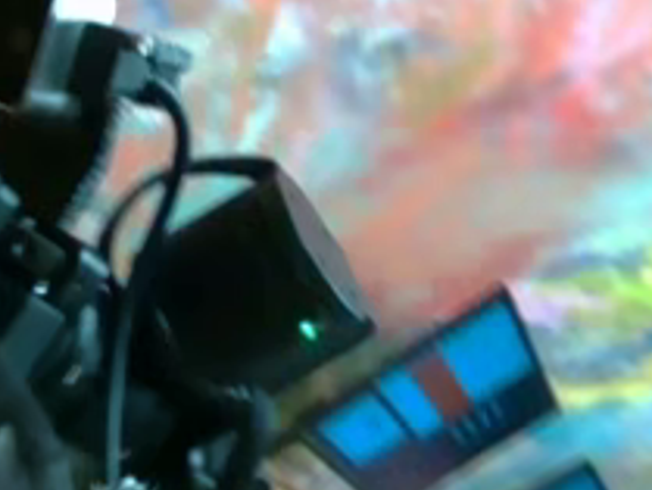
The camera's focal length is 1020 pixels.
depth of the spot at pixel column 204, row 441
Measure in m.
~0.368 m.
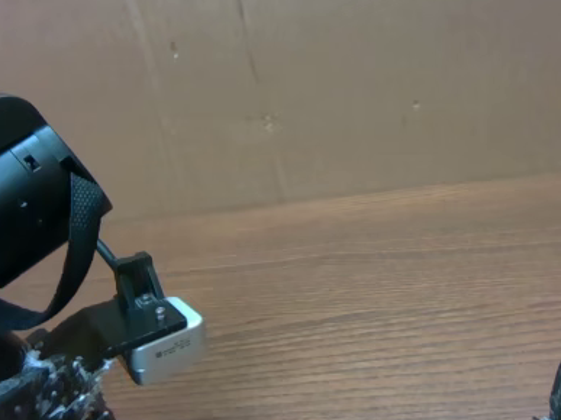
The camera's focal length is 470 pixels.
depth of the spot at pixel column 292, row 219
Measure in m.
~0.606 m.
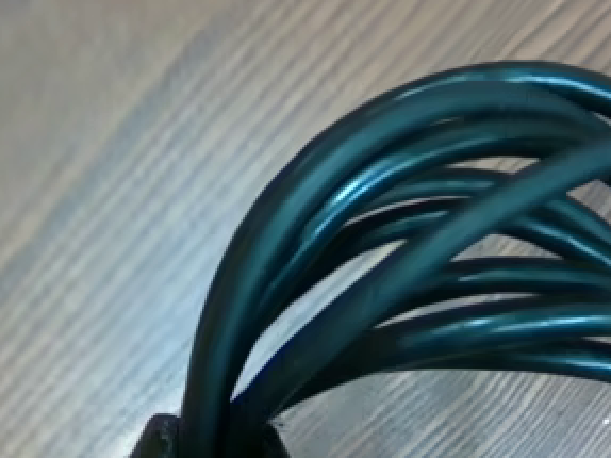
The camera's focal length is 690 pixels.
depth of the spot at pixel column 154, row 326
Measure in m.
~0.310 m.
